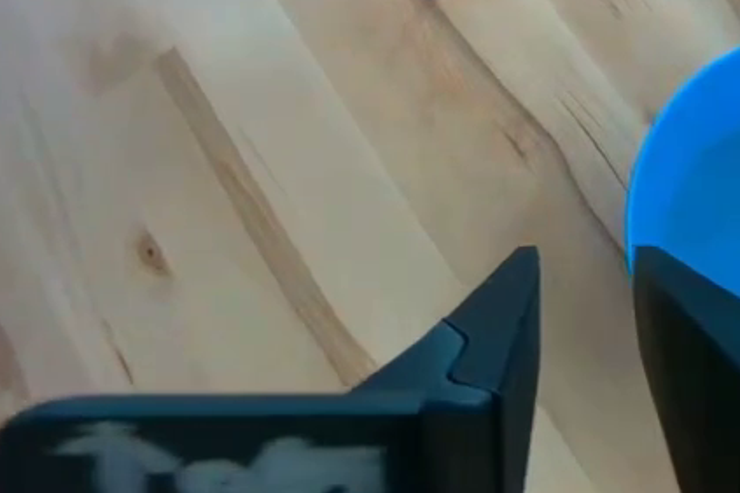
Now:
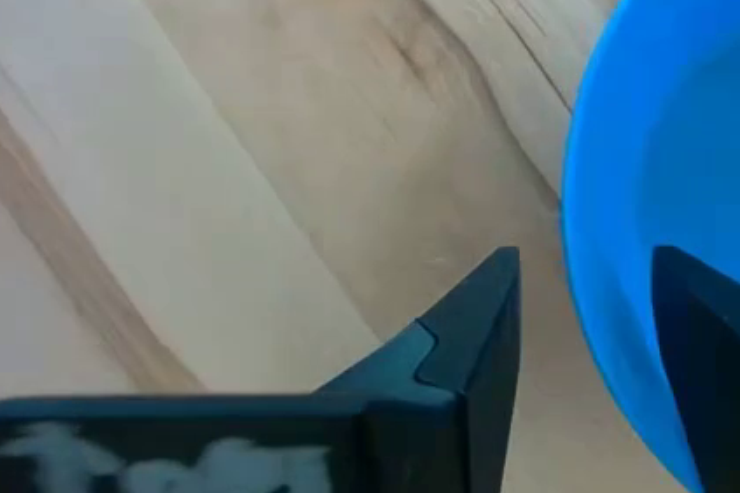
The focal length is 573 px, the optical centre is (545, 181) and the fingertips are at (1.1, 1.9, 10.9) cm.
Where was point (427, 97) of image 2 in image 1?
[528, 171]
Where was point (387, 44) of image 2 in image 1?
[502, 137]
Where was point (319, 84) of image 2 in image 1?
[457, 162]
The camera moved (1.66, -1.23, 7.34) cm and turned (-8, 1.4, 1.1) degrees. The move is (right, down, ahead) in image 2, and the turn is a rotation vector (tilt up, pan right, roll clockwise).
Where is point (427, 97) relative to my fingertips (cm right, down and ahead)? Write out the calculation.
Same point in image 1: (528, 171)
Lens distortion: small
With the camera's turn undone = (528, 171) rotated by (8, -1.4, -1.1) degrees = (513, 91)
Disparity in x = 513 - 427 = 86 px
Pixels from centre = 513 - 545 = -32 px
Depth = (focal length · move right - pixels from centre · move ahead) / disparity = (573 · 1.66 - (-32) · 7.34) / 86 = (951.18 - (-234.88)) / 86 = 1186.06 / 86 = 13.8 cm
Right of the camera = (x - centre x) · depth / focal length = (427 - 545) · 13.8 / 573 = -2.8 cm
Down from the camera = (y - centre y) · depth / focal length = (97 - 181) · 13.8 / 573 = -2.0 cm
Offset = (right, down, depth) - fingertips = (-2.8, -2.0, 13.8) - (1.1, 1.9, 10.9) = (-3.9, -3.9, 2.9) cm
Would the fingertips close on that exact spot? no
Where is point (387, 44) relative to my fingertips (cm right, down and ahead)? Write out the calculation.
Same point in image 1: (502, 137)
Lens distortion: small
With the camera's turn undone = (502, 137) rotated by (8, -1.4, -1.1) degrees = (485, 56)
Disparity in x = 485 - 387 = 98 px
Pixels from centre = 485 - 545 = -60 px
Depth = (focal length · move right - pixels from centre · move ahead) / disparity = (573 · 1.66 - (-60) · 7.34) / 98 = (951.18 - (-440.4)) / 98 = 1391.58 / 98 = 14.2 cm
Right of the camera = (x - centre x) · depth / focal length = (387 - 545) · 14.2 / 573 = -3.9 cm
Down from the camera = (y - centre y) · depth / focal length = (44 - 181) · 14.2 / 573 = -3.4 cm
Offset = (right, down, depth) - fingertips = (-3.9, -3.4, 14.2) - (1.1, 1.9, 10.9) = (-5.0, -5.3, 3.3) cm
Would the fingertips close on that exact spot? no
